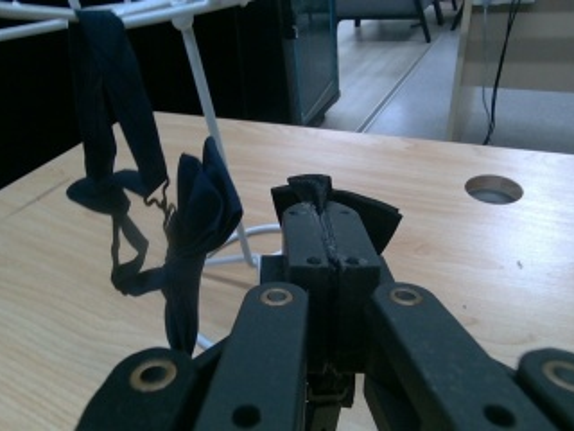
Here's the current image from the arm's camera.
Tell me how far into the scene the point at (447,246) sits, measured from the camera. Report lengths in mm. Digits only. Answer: 313
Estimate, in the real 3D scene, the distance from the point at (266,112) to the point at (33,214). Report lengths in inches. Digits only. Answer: 48.0
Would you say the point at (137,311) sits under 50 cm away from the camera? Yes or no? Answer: yes
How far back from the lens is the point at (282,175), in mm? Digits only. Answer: 432
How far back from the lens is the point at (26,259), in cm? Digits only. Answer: 36.9
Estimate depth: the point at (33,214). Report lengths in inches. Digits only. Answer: 17.0
